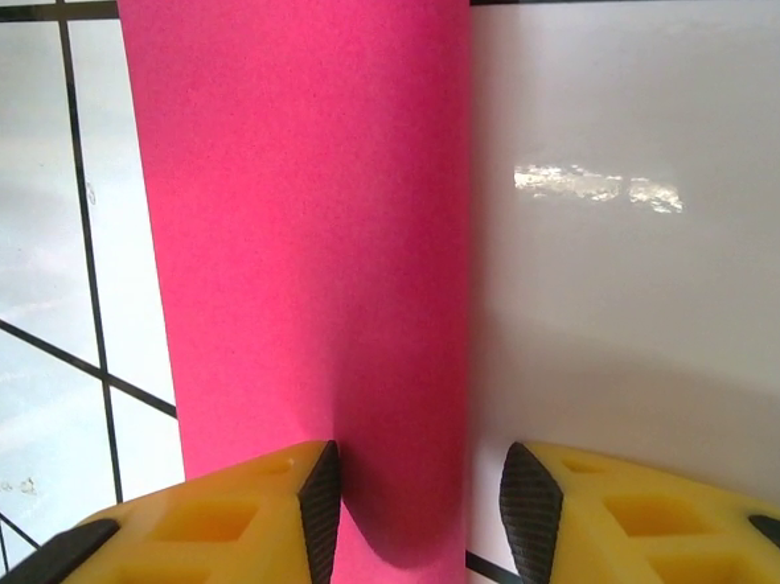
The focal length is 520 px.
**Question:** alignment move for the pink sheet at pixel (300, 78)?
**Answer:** Left by 22 millimetres, up by 62 millimetres.

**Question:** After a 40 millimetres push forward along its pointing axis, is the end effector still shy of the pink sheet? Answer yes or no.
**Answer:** No.

